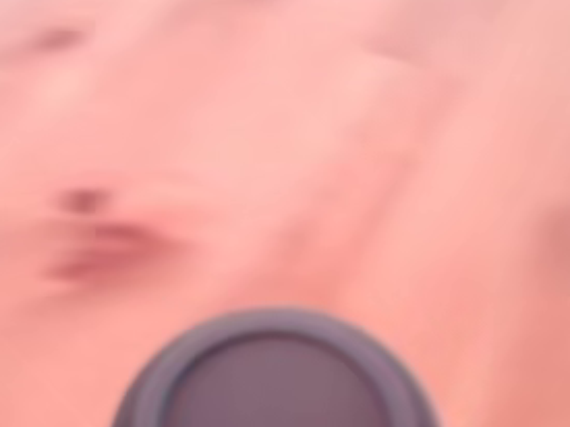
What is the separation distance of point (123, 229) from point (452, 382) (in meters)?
0.126

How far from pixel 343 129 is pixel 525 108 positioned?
7.3 centimetres

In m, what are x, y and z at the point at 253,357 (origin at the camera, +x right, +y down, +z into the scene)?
(-0.003, 0.016, 0.101)

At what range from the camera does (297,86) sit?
0.389 m

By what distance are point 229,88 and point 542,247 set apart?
0.143 m

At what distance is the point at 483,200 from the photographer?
0.341 m

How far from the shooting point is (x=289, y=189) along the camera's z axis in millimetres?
344

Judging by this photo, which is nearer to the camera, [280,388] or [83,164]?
[280,388]

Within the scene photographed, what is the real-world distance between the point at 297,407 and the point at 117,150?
0.275 meters

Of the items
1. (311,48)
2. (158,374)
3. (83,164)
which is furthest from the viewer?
(311,48)

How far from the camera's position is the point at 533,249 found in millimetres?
323

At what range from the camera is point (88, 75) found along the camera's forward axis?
1.294ft

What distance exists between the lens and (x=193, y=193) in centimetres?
34.2

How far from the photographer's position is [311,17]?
425 millimetres

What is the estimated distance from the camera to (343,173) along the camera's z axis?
1.151 ft

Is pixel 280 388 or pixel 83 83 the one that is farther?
pixel 83 83

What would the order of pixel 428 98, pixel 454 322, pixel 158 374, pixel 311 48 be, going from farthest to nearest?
1. pixel 311 48
2. pixel 428 98
3. pixel 454 322
4. pixel 158 374

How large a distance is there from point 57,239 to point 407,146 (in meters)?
0.136

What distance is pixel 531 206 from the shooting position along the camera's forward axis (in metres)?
0.338

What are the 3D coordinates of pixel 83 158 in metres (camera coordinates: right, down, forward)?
(-0.077, -0.021, 0.356)

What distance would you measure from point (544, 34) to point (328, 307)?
7.15 inches

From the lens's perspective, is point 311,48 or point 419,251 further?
point 311,48

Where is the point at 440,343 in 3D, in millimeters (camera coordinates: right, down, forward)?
(49, 41, 294)
